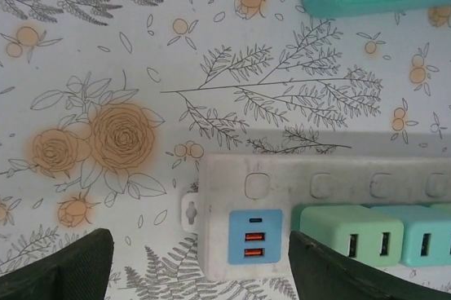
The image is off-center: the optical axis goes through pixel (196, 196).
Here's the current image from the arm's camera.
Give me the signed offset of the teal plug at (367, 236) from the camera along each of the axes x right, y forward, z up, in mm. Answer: (84, 155, -19)
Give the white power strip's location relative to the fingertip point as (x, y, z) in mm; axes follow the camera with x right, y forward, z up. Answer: (21, 38, 27)
